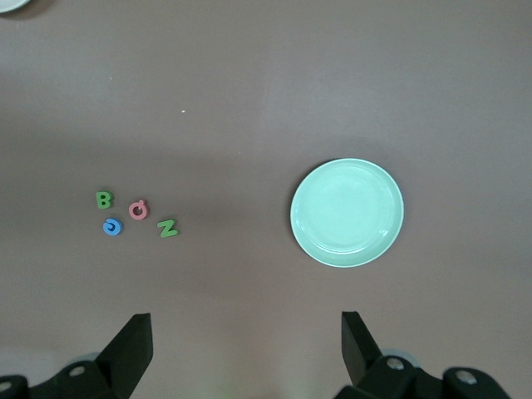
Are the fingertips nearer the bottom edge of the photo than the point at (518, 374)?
no
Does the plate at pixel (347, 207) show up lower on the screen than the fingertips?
no
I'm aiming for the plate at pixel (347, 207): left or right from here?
right
